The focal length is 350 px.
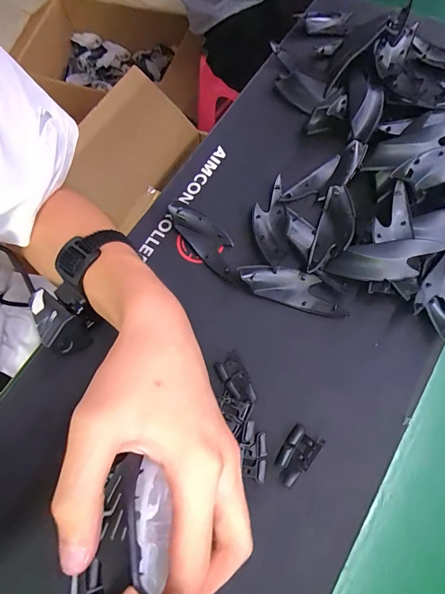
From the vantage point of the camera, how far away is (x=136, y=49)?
4.288 ft

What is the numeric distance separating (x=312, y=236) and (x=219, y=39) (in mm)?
601

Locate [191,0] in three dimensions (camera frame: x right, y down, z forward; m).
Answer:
(-0.056, -0.535, 0.639)

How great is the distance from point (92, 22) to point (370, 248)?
1.534 meters

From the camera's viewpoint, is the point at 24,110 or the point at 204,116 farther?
the point at 204,116

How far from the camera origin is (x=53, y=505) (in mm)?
148

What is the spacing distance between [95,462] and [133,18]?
158.7 centimetres

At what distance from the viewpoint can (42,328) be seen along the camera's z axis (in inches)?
10.81

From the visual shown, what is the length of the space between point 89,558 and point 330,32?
561 millimetres

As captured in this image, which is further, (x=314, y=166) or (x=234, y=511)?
(x=314, y=166)

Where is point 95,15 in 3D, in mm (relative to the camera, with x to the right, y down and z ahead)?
(-473, -1043, 1314)

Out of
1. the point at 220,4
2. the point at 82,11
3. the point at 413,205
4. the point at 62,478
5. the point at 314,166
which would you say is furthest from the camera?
the point at 82,11

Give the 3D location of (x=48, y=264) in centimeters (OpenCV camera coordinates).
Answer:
(-16.5, -3.1, 33.6)

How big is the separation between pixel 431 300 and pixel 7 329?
443mm

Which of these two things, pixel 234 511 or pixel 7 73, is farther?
pixel 7 73

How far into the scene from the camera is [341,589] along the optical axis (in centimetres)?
25.8

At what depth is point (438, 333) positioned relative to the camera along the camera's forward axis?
0.963 feet

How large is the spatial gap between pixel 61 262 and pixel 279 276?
185 millimetres

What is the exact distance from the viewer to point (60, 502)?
148mm

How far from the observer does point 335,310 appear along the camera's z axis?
312 millimetres

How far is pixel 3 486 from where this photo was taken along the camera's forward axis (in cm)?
29.1

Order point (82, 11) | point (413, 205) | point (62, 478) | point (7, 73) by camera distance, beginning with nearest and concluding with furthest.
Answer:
point (62, 478) < point (7, 73) < point (413, 205) < point (82, 11)

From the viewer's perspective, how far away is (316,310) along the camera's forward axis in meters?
0.318
